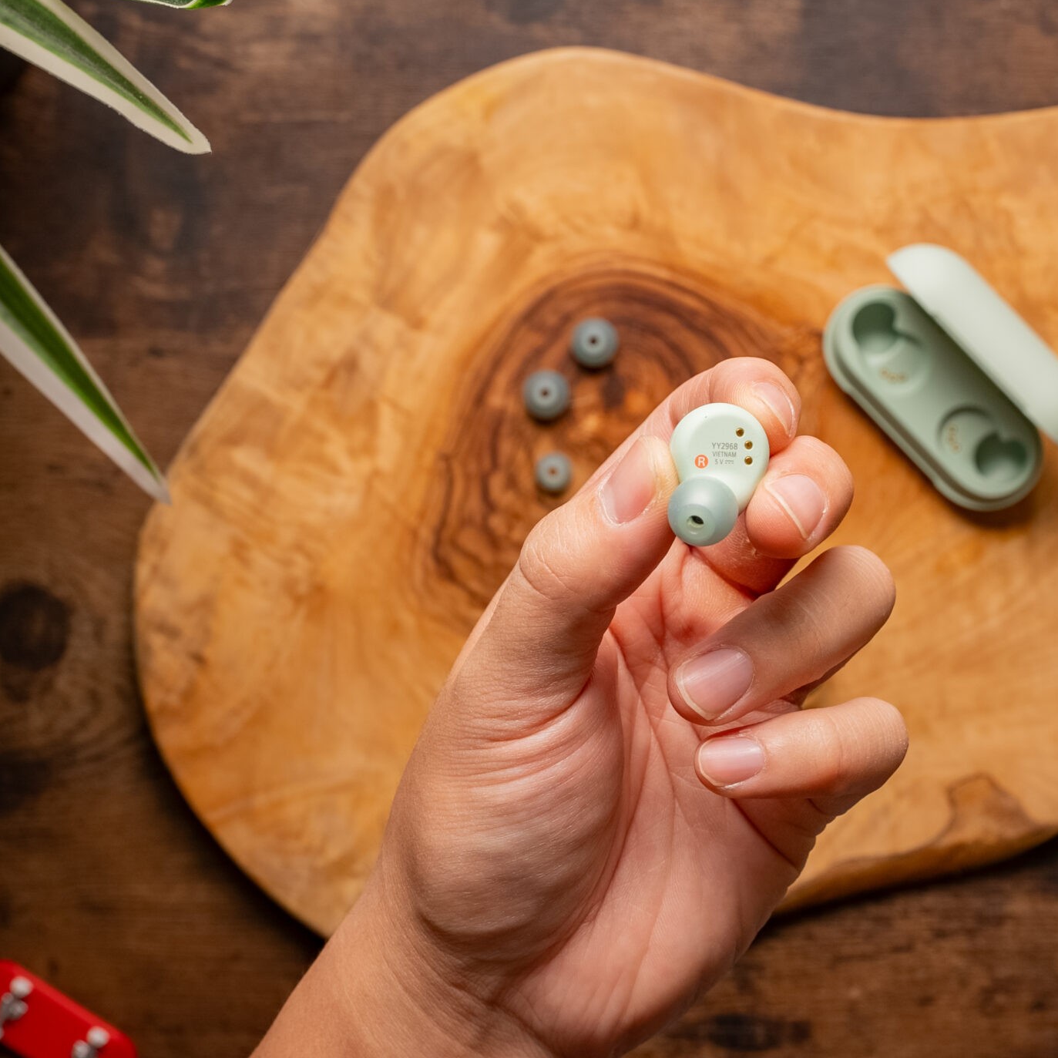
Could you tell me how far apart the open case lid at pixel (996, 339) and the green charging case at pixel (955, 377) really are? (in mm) 25
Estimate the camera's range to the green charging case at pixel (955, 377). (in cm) 39
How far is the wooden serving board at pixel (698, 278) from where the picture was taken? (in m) 0.38
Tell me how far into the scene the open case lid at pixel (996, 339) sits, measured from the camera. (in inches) 14
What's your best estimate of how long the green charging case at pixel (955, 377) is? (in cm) 7
